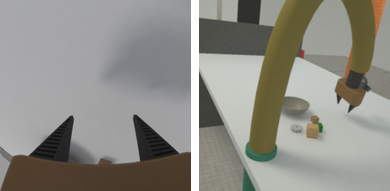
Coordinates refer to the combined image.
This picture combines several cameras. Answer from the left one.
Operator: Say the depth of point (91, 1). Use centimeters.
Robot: about 9.9 cm
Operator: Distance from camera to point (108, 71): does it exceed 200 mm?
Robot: nope
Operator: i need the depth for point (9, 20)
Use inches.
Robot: about 5.2 in
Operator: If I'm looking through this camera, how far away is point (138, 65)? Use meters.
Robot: about 0.118 m
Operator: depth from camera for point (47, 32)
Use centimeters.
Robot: about 12.8 cm
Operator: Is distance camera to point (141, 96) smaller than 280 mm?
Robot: yep
